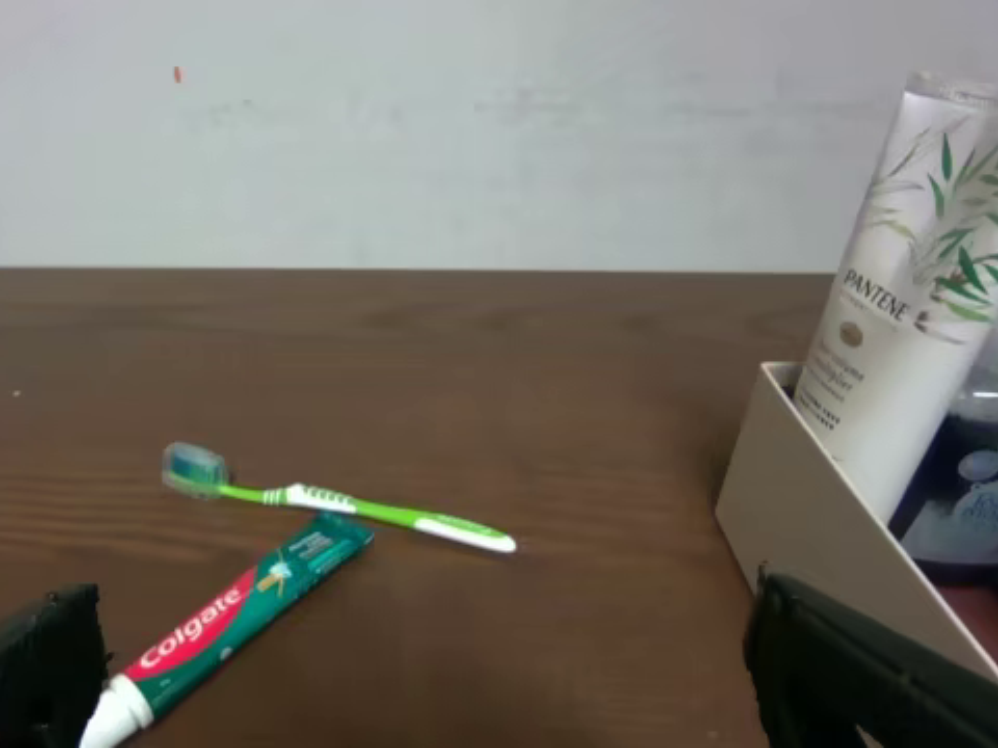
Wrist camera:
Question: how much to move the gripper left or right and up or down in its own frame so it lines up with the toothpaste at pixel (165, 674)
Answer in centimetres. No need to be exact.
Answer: Left: 9 cm / down: 14 cm.

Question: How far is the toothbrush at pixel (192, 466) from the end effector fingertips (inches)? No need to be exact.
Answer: Approx. 11 in.

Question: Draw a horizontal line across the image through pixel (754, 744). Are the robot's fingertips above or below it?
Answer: Above.

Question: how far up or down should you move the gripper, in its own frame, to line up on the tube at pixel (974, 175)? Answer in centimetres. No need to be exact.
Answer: Up: 4 cm.

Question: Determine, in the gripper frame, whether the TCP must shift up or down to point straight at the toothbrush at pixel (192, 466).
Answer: Down.

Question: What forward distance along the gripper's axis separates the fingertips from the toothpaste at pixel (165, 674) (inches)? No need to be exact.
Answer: Approx. 4 in.

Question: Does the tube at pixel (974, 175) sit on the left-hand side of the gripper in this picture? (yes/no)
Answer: No.

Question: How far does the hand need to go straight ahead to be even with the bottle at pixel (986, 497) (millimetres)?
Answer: Approx. 157 mm.

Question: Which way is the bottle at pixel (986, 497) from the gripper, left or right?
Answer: Right.

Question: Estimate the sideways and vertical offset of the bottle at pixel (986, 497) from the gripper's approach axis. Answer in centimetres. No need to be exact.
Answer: Right: 24 cm / down: 10 cm.

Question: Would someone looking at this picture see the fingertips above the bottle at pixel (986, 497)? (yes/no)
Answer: No.

